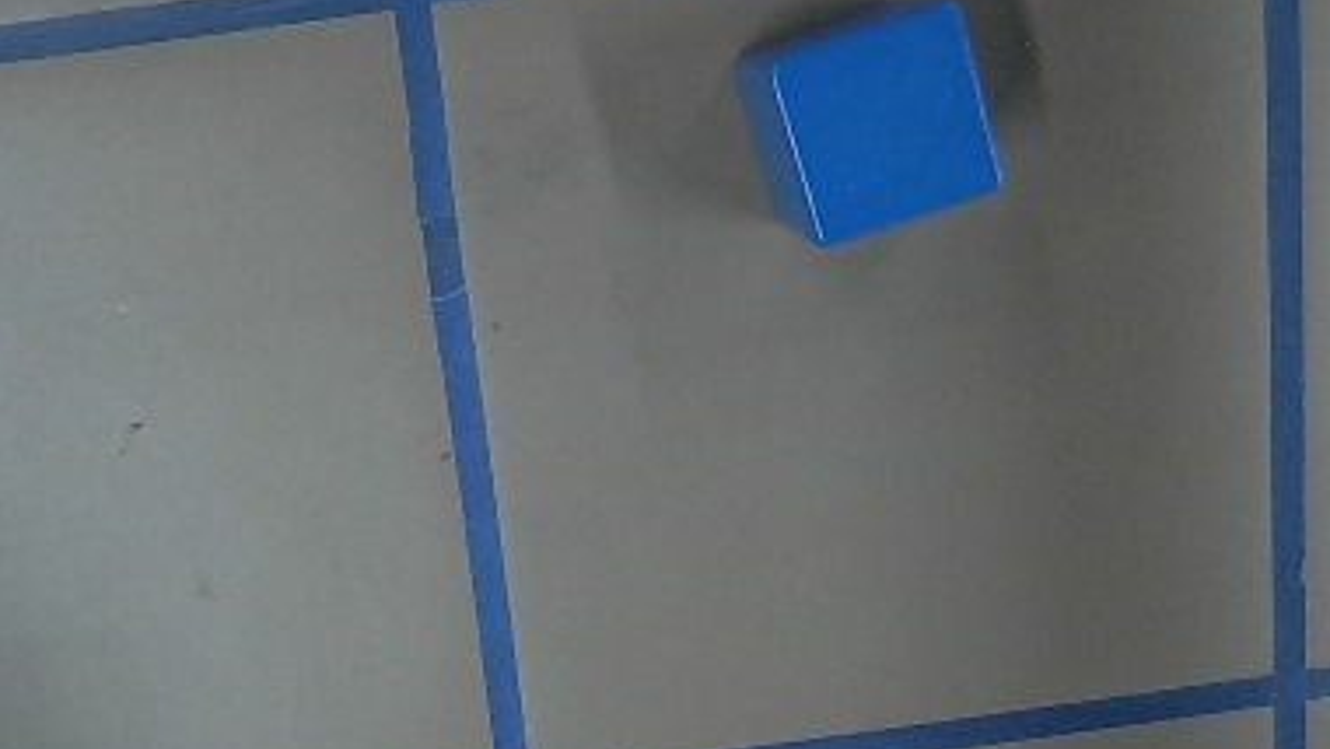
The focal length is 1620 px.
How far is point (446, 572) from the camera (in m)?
0.477
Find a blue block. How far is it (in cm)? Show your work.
Position in the image: (869, 117)
Opposite edges: (842, 26), (903, 220)
Span in pixels = √((903 - 842)² + (220 - 26)²) = 203 px
Physical span ≈ 5.0 cm
Depth = focal length × physical span / span in pixels = 1620 × 5.0 / 203 = 39.9 cm
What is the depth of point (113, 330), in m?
0.456
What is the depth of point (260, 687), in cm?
48.3
